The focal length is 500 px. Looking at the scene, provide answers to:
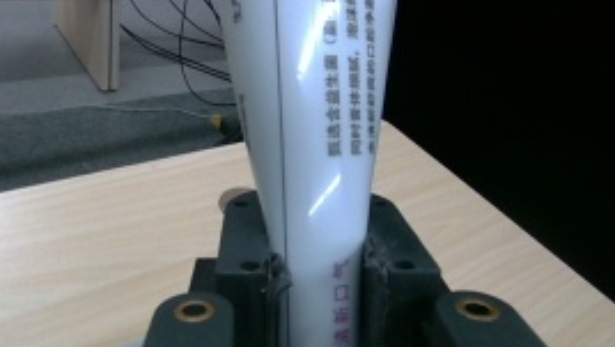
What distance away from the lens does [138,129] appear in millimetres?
1524

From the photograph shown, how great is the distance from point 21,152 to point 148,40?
83.4cm

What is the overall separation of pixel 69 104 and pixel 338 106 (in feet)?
5.38

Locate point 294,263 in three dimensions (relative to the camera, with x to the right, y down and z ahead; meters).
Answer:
(-0.002, 0.016, 0.086)

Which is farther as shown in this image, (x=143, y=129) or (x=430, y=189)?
(x=143, y=129)

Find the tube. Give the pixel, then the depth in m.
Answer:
[315, 93], 0.082 m

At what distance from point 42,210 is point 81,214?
2.9cm

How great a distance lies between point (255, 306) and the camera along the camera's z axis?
7.5cm

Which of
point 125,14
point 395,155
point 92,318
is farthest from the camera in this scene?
point 125,14

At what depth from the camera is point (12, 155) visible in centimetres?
128.8

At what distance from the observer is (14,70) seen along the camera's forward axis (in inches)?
62.46

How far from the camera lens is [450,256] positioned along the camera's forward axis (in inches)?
18.16

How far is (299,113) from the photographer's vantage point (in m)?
0.08

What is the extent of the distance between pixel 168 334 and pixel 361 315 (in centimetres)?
3.8

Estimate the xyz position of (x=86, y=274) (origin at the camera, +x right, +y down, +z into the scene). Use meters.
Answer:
(-0.157, 0.072, 0.339)

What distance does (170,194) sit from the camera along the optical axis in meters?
0.43

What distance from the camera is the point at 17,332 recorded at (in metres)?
0.29

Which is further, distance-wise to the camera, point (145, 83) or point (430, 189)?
point (145, 83)
